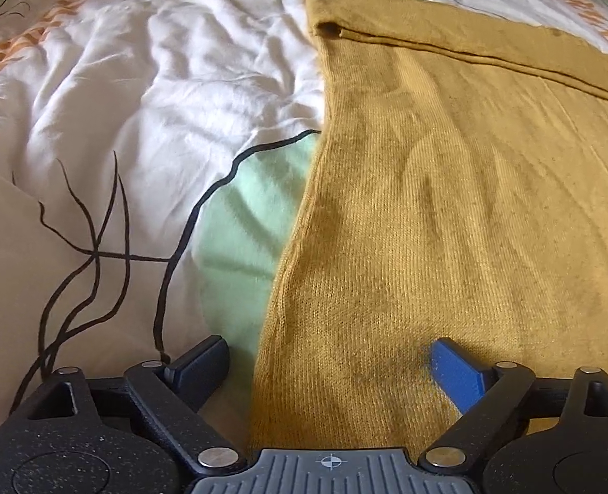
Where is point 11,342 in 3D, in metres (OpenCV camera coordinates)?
(-0.087, 0.027, 0.087)

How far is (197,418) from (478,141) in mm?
205

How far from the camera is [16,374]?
81 millimetres

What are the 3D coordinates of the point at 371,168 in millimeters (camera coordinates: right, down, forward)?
(33, -39, 185)

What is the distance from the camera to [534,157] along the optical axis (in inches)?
7.94

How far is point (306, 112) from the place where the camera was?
215 mm

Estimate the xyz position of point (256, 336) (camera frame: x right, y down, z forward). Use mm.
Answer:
(-17, 32, 137)

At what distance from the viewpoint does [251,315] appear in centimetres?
14.2

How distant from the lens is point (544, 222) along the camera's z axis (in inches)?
6.72

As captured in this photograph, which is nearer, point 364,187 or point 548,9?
point 364,187

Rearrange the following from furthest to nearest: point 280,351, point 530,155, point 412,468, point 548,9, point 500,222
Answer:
1. point 548,9
2. point 530,155
3. point 500,222
4. point 280,351
5. point 412,468

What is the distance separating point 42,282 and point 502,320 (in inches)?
6.90

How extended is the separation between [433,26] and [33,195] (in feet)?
1.105

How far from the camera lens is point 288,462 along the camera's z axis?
0.060 meters

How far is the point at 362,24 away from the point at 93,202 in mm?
255

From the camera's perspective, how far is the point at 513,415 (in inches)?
2.79

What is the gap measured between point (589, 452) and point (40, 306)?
0.504 feet

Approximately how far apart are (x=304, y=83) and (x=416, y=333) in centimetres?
18.0

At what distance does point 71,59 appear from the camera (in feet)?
0.792

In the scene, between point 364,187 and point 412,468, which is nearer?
point 412,468

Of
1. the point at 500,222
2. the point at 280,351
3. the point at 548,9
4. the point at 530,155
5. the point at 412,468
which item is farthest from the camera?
the point at 548,9

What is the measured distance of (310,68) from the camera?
0.827 feet

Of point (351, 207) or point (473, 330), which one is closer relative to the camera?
point (473, 330)
